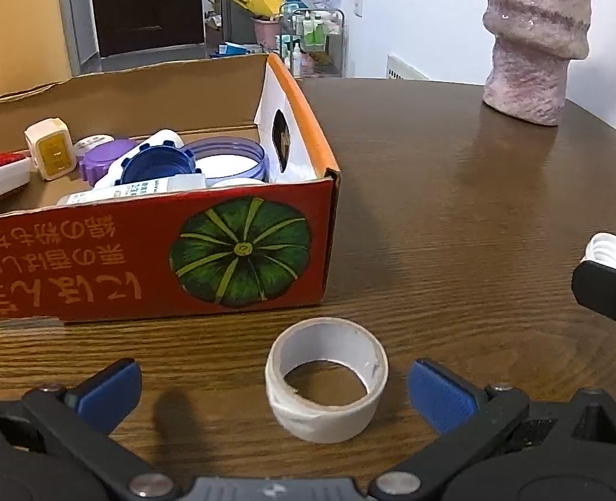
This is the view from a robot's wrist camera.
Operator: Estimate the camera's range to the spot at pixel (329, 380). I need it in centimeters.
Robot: 17.2
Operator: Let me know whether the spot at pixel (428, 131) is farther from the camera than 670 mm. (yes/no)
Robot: No.
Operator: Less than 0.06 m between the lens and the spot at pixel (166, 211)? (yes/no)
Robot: No.
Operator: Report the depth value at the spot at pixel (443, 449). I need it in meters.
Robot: 0.070
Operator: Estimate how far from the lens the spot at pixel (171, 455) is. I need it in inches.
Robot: 5.5
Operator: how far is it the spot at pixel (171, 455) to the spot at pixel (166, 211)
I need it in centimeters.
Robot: 9.3
